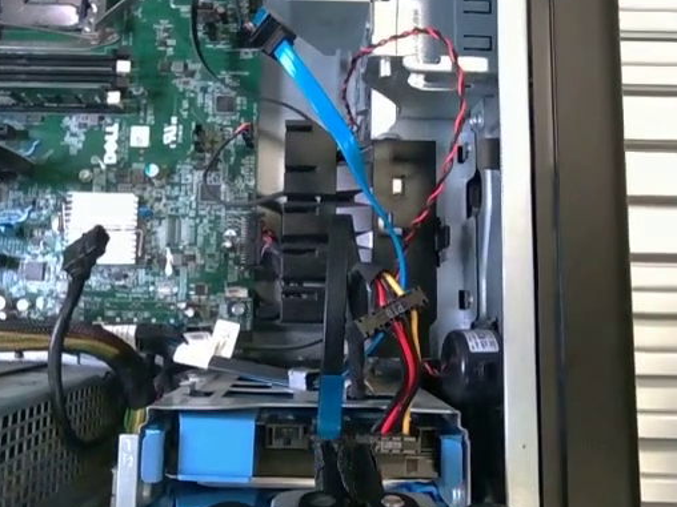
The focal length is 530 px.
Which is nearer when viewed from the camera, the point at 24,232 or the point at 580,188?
the point at 580,188

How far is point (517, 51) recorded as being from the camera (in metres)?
0.189

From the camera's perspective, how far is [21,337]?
0.230 metres

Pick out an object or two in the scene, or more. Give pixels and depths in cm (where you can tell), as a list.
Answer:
- green circuit board (184, 112): 32.9 cm
- light blue flat cable (311, 88)

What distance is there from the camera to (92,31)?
1.066ft

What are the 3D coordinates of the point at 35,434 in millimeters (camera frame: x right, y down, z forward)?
(-129, 77, 212)

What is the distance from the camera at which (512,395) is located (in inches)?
6.87

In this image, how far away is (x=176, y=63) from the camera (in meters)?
0.330

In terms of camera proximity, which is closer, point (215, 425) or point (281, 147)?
point (215, 425)

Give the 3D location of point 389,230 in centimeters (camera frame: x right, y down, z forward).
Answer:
(2.1, -0.9, 21.9)

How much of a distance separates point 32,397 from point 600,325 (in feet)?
0.726

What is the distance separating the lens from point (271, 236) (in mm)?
320

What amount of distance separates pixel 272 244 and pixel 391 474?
0.534ft

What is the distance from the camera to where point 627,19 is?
385 mm

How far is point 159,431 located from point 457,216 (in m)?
0.161

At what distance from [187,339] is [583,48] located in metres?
0.207

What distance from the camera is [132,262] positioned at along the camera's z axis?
12.24 inches

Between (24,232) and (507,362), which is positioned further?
(24,232)
